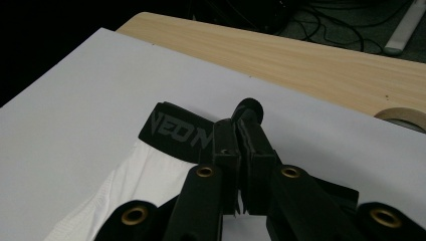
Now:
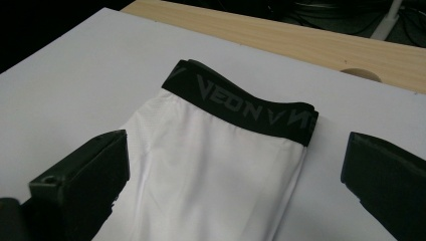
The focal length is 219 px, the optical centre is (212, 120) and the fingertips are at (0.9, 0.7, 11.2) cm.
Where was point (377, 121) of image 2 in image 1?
out of view
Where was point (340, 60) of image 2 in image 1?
[378, 95]
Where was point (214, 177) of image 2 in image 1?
out of view
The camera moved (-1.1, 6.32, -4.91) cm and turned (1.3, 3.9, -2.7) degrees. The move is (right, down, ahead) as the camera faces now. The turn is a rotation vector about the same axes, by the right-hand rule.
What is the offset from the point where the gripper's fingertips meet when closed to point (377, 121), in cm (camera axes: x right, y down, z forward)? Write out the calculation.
Same point in image 1: out of view, so can't triangulate
Depth by eye ≈ 19.0 cm
Right of the camera = (x - centre x) × depth / focal length = (377 - 212) × 19.0 / 219 = 14.3 cm
Down from the camera = (y - centre y) × depth / focal length = (121 - 120) × 19.0 / 219 = 0.1 cm
From the fingertips = (right, down, depth) - fingertips = (14.3, 0.1, 19.0) - (0.9, 0.7, 11.2) = (13.4, -0.6, 7.8) cm
Between the fingers? no
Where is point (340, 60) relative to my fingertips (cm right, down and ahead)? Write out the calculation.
Same point in image 1: (378, 95)
Lens distortion: small
Without the rotation = (378, 95) rotated by (-1.3, -3.9, 2.7) degrees = (356, 108)
Disparity in y = 108 - 60 = 48 px
Pixels from centre = 108 - 120 = -12 px
Depth = (focal length × move down - pixels from centre × move ahead) / disparity = (219 × 6.32 - (-12) × (-4.91)) / 48 = (1384.08 - 58.92) / 48 = 1325.16 / 48 = 27.6 cm
Right of the camera = (x - centre x) × depth / focal length = (340 - 212) × 27.6 / 219 = 16.1 cm
Down from the camera = (y - centre y) × depth / focal length = (60 - 120) × 27.6 / 219 = -7.6 cm
From the fingertips = (right, down, depth) - fingertips = (16.1, -7.6, 27.6) - (0.9, 0.7, 11.2) = (15.2, -8.3, 16.4) cm
Between the fingers? no
